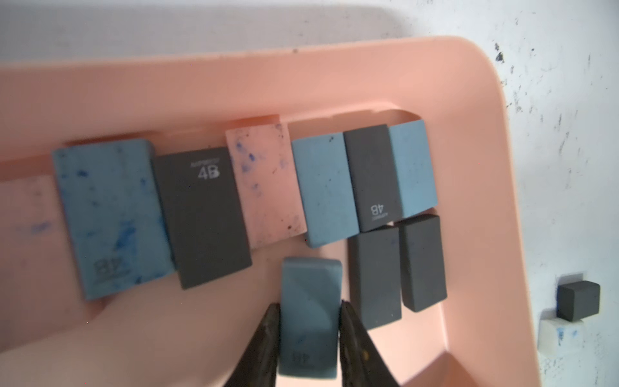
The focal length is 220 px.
Q: To move the view from the blue-grey eraser at <321, 160> over to the blue eraser at <104, 172>, should the camera pan right or left?
A: left
Q: With 12 o'clock as straight ahead, which is closer to the direction of the salmon-pink storage box at <164, 336> for a viewer at the camera looking where it looks: 9 o'clock or 3 o'clock?
A: 9 o'clock
Q: Cutting a strip off one side of this photo to lose the blue-grey eraser at <321, 160> but keep the blue eraser at <104, 172>, which side should I cut, left or right?
A: right
